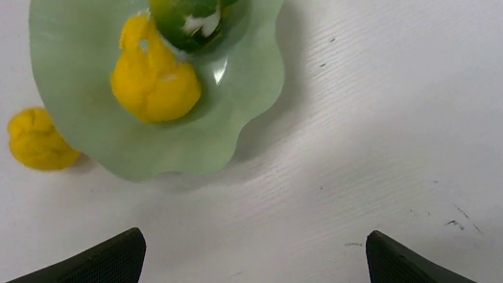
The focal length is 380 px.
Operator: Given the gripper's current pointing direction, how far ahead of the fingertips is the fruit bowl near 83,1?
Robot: ~246 mm
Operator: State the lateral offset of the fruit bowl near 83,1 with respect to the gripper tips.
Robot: 155 mm to the left
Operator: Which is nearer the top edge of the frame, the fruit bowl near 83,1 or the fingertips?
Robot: the fruit bowl near 83,1
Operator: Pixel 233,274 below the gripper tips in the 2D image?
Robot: yes
